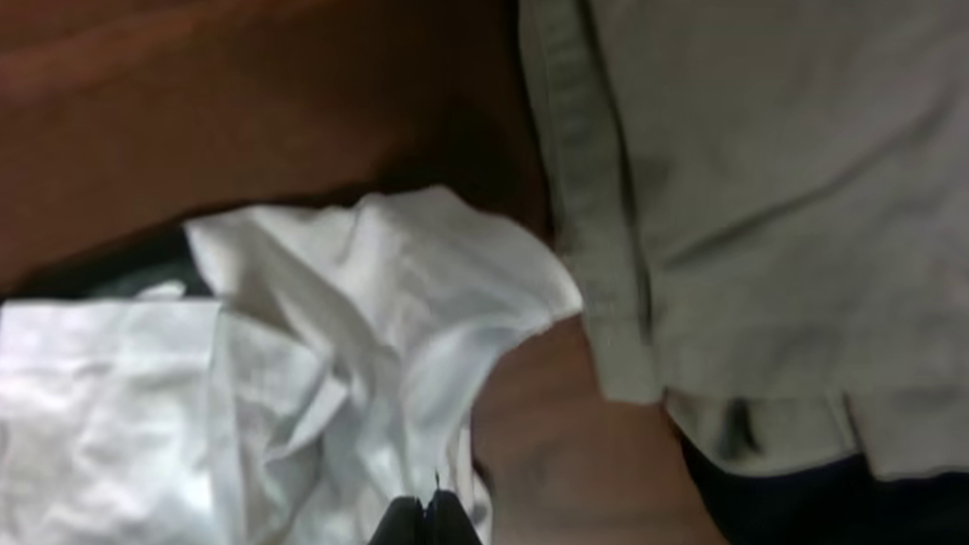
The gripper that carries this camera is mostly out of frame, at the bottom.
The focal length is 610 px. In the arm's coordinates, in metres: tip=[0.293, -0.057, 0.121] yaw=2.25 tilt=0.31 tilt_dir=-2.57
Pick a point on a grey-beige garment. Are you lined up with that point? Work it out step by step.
Grey-beige garment: pixel (783, 127)
Going straight down, the gripper lands at: (414, 398)
Gap right in the picture ≈ 0.098 m
Gap up in the picture ≈ 0.079 m
Picture right, in the arm's axes = (cos(yaw), sin(yaw)) = (cos(2.25), sin(2.25)) = (-0.628, 0.778)
Picture up, in the arm's axes = (-sin(yaw), cos(yaw)) = (-0.778, -0.628)
Move = gap right × picture right + gap up × picture up = 0.098 × (-0.628, 0.778) + 0.079 × (-0.778, -0.628) = (-0.123, 0.027) m
Goal = tip + move = (0.293, -0.057) + (-0.123, 0.027) = (0.170, -0.030) m
Length of the move = √((-0.123)² + 0.027²) = 0.126 m
Lined up (within 0.02 m)? 0.126 ≥ 0.02, so no
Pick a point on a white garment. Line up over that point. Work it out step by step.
White garment: pixel (192, 438)
Going straight down, the gripper lands at: (414, 398)
Gap right in the picture ≈ -0.079 m
Gap up in the picture ≈ -0.022 m
Picture right, in the arm's axes = (cos(yaw), sin(yaw)) = (cos(2.25), sin(2.25)) = (-0.628, 0.778)
Picture up, in the arm's axes = (-sin(yaw), cos(yaw)) = (-0.778, -0.628)
Move = gap right × picture right + gap up × picture up = -0.079 × (-0.628, 0.778) + (-0.022) × (-0.778, -0.628) = (0.067, -0.048) m
Goal = tip + move = (0.293, -0.057) + (0.067, -0.048) = (0.360, -0.105) m
Length of the move = √(0.067² + (-0.048)²) = 0.082 m
Lined up to begin with (within 0.02 m)? 0.082 ≥ 0.02, so no
